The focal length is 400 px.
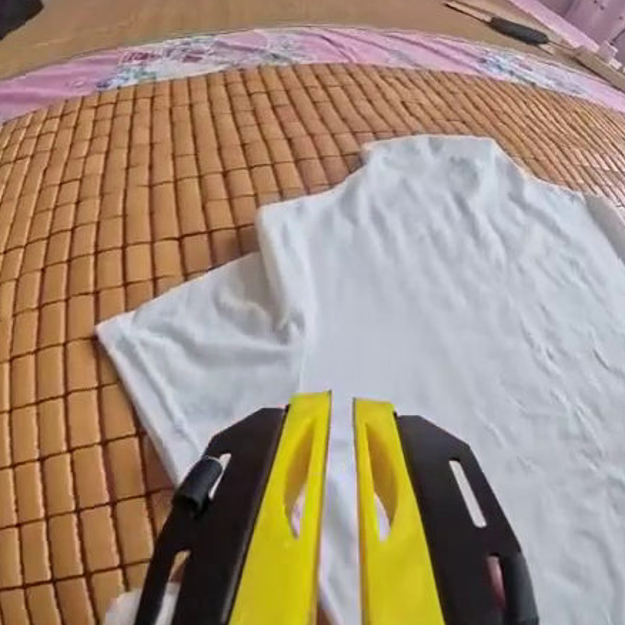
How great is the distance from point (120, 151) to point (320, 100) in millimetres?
257

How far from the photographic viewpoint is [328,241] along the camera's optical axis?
359mm

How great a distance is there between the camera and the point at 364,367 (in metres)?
0.29

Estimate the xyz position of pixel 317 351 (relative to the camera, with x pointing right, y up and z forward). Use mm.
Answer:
(3, -29, 294)

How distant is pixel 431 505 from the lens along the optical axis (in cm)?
7.5

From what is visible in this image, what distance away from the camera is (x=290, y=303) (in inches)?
12.17

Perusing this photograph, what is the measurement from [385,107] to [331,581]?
54.3 centimetres

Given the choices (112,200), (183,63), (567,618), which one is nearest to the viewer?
(567,618)

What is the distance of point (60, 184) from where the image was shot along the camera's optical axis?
0.40 m

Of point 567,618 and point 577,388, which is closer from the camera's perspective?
point 567,618

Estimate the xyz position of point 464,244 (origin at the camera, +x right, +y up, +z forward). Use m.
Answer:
(0.147, 0.071, 0.378)

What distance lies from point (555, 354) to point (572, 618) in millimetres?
224

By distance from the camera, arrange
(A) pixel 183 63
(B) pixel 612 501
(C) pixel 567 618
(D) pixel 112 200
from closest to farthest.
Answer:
(C) pixel 567 618 → (B) pixel 612 501 → (D) pixel 112 200 → (A) pixel 183 63

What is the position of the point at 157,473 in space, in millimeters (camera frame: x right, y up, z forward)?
(-105, -102, 241)

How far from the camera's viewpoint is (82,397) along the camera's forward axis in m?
0.26

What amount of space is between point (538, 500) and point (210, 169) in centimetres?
43.3

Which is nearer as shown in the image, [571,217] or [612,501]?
[612,501]

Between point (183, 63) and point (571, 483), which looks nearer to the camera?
point (571, 483)

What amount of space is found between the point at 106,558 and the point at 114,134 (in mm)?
458

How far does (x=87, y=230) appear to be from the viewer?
351 mm

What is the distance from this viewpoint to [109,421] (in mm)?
257

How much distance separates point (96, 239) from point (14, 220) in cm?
11.7

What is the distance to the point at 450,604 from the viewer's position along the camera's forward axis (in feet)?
0.18
